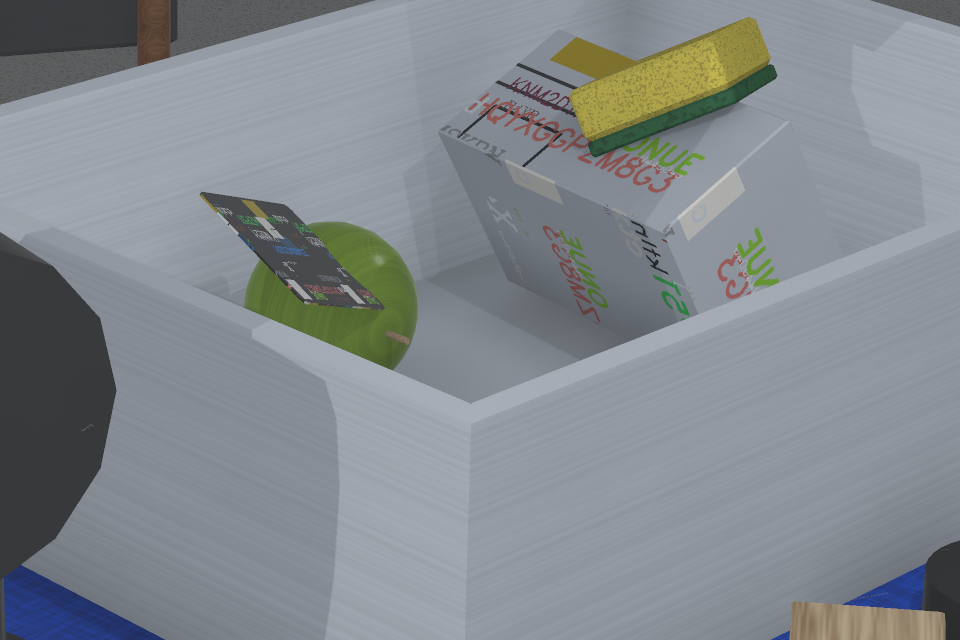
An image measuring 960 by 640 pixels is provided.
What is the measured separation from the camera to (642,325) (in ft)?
4.45

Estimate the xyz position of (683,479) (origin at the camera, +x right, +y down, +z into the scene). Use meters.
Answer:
(0.062, 0.049, 1.117)

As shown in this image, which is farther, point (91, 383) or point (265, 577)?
point (265, 577)

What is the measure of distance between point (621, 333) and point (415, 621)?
1.057 ft

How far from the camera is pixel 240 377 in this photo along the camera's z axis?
1.10m

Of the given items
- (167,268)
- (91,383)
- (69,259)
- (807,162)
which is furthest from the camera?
(807,162)

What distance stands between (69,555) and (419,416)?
0.19 m

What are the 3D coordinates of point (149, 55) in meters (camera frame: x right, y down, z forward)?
(-0.274, -0.219, 3.021)

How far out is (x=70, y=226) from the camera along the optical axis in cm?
130.1

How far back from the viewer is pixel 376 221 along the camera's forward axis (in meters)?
1.42

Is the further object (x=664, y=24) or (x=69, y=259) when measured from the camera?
(x=664, y=24)

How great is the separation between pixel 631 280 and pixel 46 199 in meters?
0.22

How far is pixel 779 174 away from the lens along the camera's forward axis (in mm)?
1314

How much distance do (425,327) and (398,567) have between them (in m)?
0.33

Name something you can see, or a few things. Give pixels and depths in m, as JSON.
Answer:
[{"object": "box", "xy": [635, 200], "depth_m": 1.306}]

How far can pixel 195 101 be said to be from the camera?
4.356ft

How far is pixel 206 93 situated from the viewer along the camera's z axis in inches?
52.39

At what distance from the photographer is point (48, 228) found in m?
1.17
